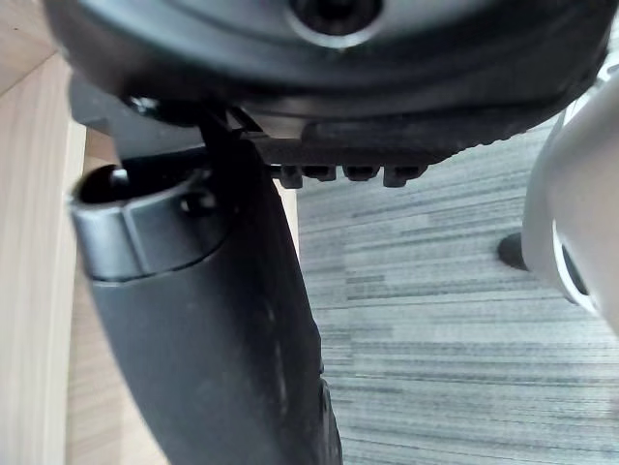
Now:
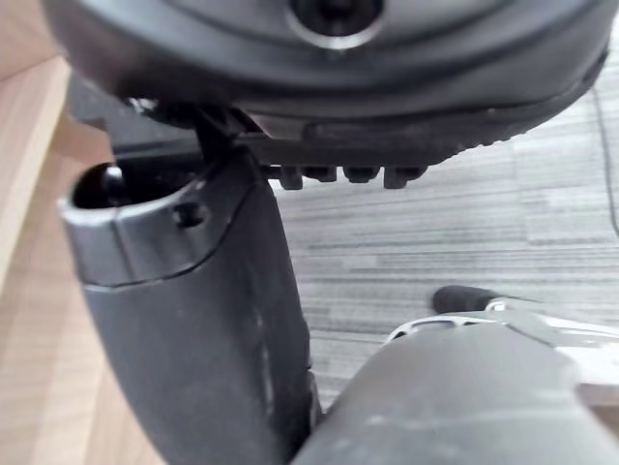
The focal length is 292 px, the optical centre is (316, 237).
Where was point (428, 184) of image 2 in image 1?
hidden
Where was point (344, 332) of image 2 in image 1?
[403, 297]
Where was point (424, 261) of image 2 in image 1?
[482, 212]
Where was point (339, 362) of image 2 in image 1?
[402, 327]
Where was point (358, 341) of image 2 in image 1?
[419, 304]
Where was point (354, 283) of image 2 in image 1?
[406, 246]
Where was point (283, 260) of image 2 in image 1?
on the gripper
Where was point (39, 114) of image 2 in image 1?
hidden
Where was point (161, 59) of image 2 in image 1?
on the gripper
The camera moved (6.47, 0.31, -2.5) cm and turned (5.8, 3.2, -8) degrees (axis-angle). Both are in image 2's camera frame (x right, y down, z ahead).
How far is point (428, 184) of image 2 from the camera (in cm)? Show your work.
Match in image 1: hidden, so can't triangulate
Depth ≈ 64.7 cm
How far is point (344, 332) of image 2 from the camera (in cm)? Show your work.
Match in image 1: (403, 297)
Lens distortion: small
With the camera's turn undone = (403, 297) rotated by (-5.8, -3.2, 8) degrees = (376, 338)
Disparity in x = 376 - 344 = 32 px
Pixels from centre = 376 - 316 = 60 px
Depth = (focal length · move right - pixels from centre · move ahead) / disparity = (292 · 6.47 - 60 · (-2.5)) / 32 = (1889.24 - (-150)) / 32 = 2039.24 / 32 = 63.7 cm
